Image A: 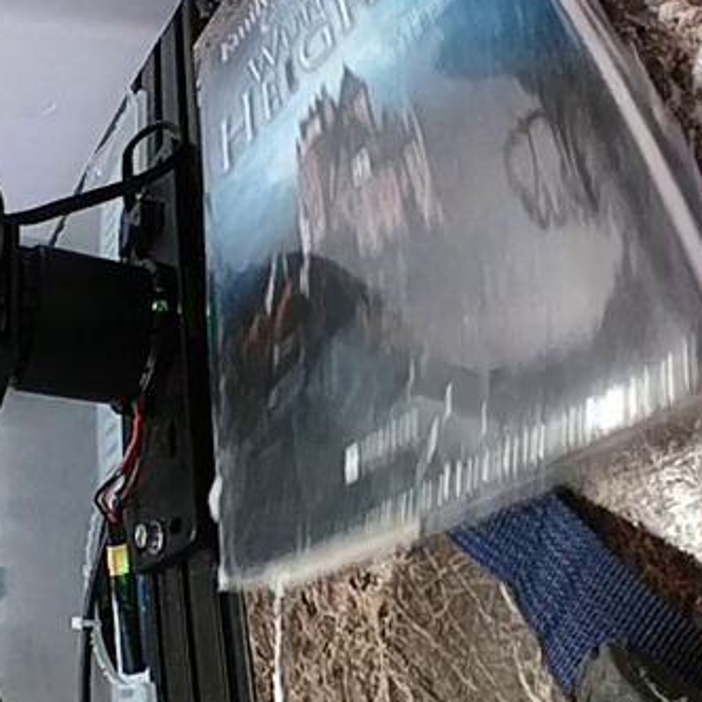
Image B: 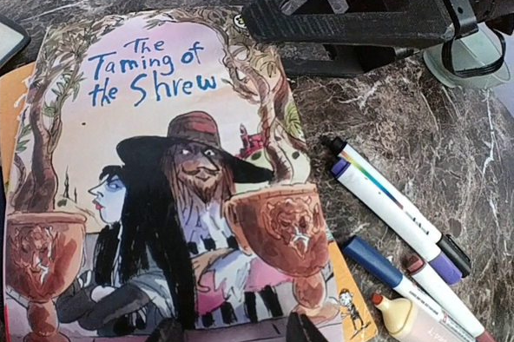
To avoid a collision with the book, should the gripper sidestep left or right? Right
